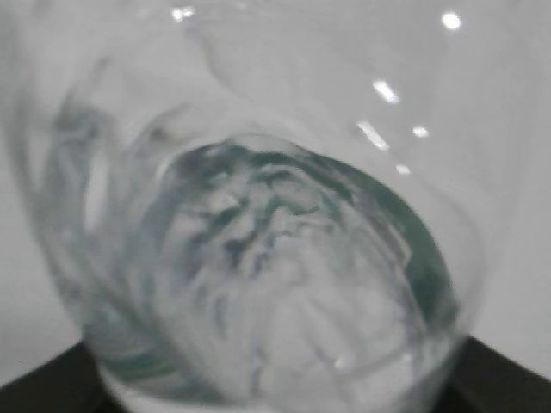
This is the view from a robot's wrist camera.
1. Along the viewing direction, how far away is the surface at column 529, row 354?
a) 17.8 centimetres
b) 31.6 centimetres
b)
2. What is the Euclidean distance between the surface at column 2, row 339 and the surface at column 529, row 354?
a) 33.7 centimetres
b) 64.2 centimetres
a)
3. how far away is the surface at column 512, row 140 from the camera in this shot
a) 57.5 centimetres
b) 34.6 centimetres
b)
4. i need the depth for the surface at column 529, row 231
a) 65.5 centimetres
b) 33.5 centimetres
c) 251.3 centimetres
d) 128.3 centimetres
b)
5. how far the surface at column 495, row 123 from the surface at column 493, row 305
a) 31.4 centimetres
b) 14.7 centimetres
b)
